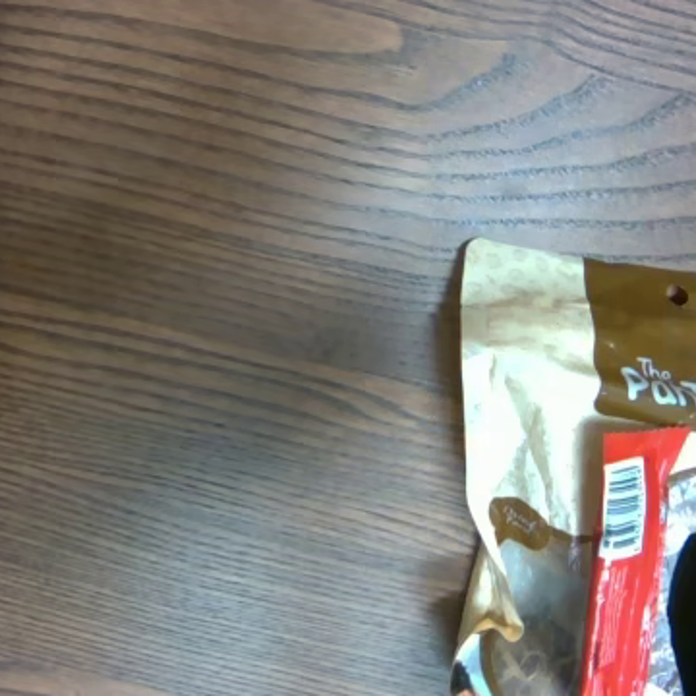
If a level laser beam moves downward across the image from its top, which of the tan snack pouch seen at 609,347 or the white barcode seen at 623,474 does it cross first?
The tan snack pouch.
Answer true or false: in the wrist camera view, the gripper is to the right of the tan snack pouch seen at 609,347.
False.
